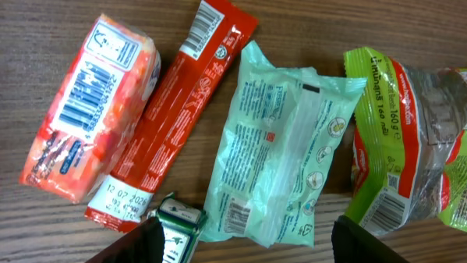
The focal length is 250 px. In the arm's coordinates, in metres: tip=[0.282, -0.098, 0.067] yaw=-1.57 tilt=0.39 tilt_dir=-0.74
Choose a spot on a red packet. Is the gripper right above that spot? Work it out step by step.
Red packet: pixel (86, 132)
Where the gripper would land: (219, 176)
Offset right in the image ≈ -0.059 m
Offset up in the image ≈ 0.035 m
Image right, in the arm's axes = (cos(yaw), sin(yaw)) = (cos(-1.57), sin(-1.57)) = (0.001, -1.000)
Image up, in the arm's axes = (-sin(yaw), cos(yaw)) = (1.000, 0.001)
Move = offset right * image right + offset up * image up = -0.059 * (0.001, -1.000) + 0.035 * (1.000, 0.001) = (0.035, 0.059) m
Goal = tip + move = (0.282, -0.098) + (0.035, 0.059) = (0.317, -0.039) m
Distance to move = sqrt(0.035^2 + 0.059^2) = 0.069 m
Lined up (within 0.02 m)? 0.069 >= 0.02, so no
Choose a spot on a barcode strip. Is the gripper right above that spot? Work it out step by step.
Barcode strip: pixel (238, 213)
Where the gripper would land: (219, 176)
Offset right in the image ≈ 0.010 m
Offset up in the image ≈ -0.022 m
Image right, in the arm's axes = (cos(yaw), sin(yaw)) = (cos(-1.57), sin(-1.57)) = (0.001, -1.000)
Image up, in the arm's axes = (-sin(yaw), cos(yaw)) = (1.000, 0.001)
Move = offset right * image right + offset up * image up = 0.010 * (0.001, -1.000) + (-0.022) * (1.000, 0.001) = (-0.022, -0.010) m
Goal = tip + move = (0.282, -0.098) + (-0.022, -0.010) = (0.260, -0.108) m
Distance to move = sqrt((-0.022)^2 + (-0.010)^2) = 0.024 m
Lined up (within 0.02 m)? 0.024 >= 0.02, so no
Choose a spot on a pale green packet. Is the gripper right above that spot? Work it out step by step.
Pale green packet: pixel (293, 104)
Where the gripper would land: (219, 176)
Offset right in the image ≈ 0.040 m
Offset up in the image ≈ 0.046 m
Image right, in the arm's axes = (cos(yaw), sin(yaw)) = (cos(-1.57), sin(-1.57)) = (0.001, -1.000)
Image up, in the arm's axes = (-sin(yaw), cos(yaw)) = (1.000, 0.001)
Move = offset right * image right + offset up * image up = 0.040 * (0.001, -1.000) + 0.046 * (1.000, 0.001) = (0.046, -0.040) m
Goal = tip + move = (0.282, -0.098) + (0.046, -0.040) = (0.328, -0.138) m
Distance to move = sqrt(0.046^2 + (-0.040)^2) = 0.061 m
Lined up (within 0.02 m)? 0.061 >= 0.02, so no
